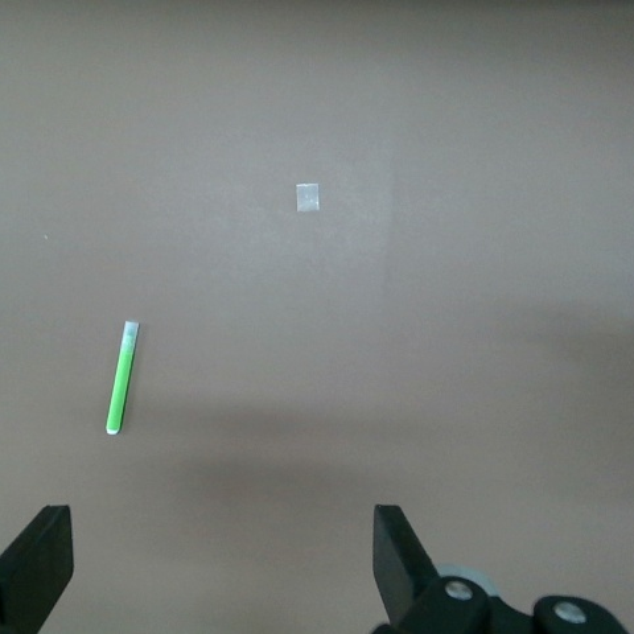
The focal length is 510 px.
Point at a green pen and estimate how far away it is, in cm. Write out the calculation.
Location: (122, 378)
Edge pixels: (112, 434), (133, 321)
Span in the image = sqrt((133 - 112)**2 + (434 - 321)**2) = 115 px
True span ~ 13.1 cm
Distance from the camera = focal length * true span / span in the image = 510 * 13.1 / 115 = 58.1 cm
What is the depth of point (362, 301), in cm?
56.3
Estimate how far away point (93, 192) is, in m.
0.56
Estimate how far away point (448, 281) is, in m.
0.55
